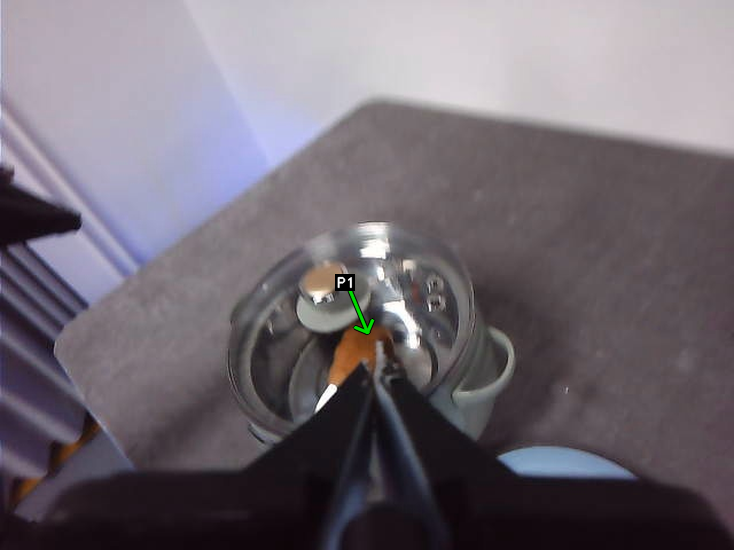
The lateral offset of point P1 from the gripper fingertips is 0.3 inches to the left.
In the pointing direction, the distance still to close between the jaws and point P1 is 13.4 inches.
